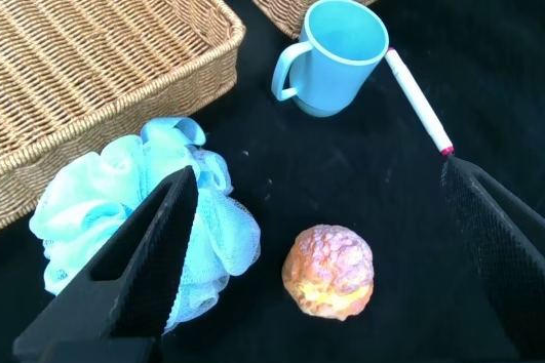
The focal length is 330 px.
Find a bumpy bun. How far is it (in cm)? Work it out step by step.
Pixel: (326, 270)
Opposite edges: (282, 268), (373, 276)
Size in pixels = √((373 - 282)² + (276 - 268)²) = 91 px
Real size ≈ 7.4 cm
Depth = focal length × real size / size in pixels = 330 × 7.4 / 91 = 26.8 cm
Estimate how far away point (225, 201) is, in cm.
21.6
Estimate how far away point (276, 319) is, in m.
0.275
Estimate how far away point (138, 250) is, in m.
0.082
